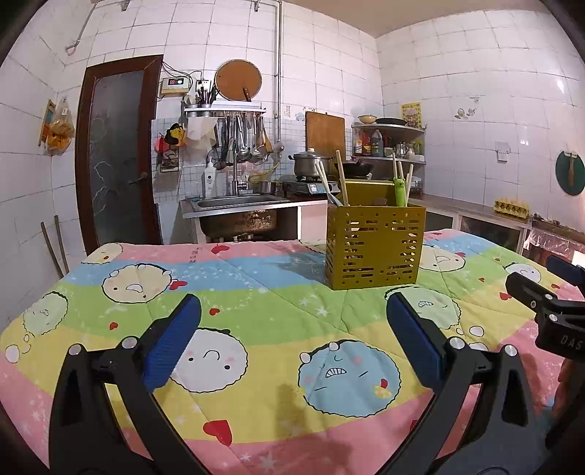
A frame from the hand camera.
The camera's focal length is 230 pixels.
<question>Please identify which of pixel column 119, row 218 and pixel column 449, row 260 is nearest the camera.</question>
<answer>pixel column 449, row 260</answer>
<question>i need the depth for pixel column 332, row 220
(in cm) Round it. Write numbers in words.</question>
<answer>thirty-three centimetres</answer>
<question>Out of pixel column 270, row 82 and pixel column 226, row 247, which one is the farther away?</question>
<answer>pixel column 270, row 82</answer>
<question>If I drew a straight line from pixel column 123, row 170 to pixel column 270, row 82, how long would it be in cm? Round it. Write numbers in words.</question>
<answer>one hundred thirty centimetres</answer>
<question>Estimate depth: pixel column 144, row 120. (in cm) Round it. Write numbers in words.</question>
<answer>one hundred seventeen centimetres</answer>
